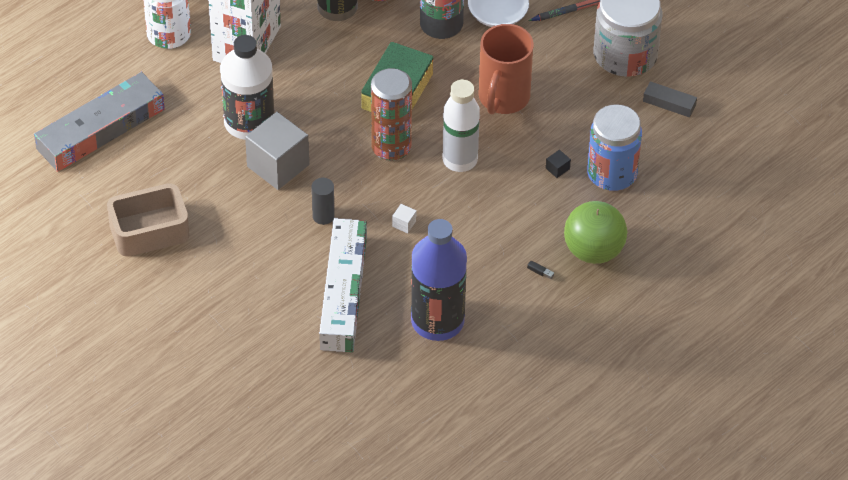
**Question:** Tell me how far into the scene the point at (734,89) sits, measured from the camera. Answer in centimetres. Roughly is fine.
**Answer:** 401cm

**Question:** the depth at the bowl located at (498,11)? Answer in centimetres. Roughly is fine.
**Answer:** 409cm

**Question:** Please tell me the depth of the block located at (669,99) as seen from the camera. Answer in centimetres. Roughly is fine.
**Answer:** 398cm

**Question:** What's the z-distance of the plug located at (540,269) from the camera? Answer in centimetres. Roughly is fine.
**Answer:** 381cm

